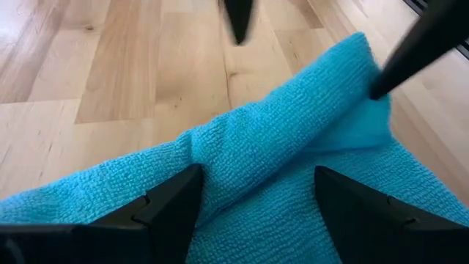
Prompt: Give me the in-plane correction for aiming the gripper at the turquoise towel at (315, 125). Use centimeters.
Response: 2.5 right; 2.3 up

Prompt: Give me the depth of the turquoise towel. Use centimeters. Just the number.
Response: 10.5

